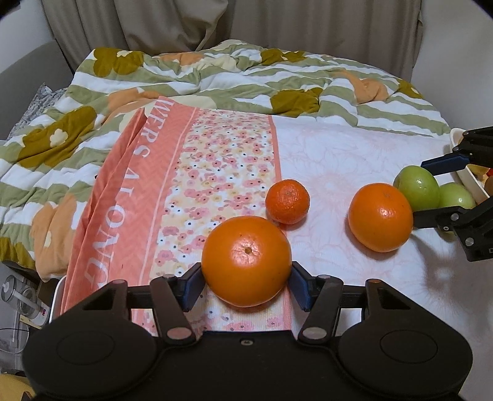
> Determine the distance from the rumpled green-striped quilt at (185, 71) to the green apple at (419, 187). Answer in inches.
Roughly 33.9in
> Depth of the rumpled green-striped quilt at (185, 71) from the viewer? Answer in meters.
Roughly 0.728m
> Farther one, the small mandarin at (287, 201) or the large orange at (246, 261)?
The small mandarin
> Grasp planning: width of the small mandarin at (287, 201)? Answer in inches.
Roughly 1.4in
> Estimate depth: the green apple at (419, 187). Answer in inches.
Roughly 6.3in
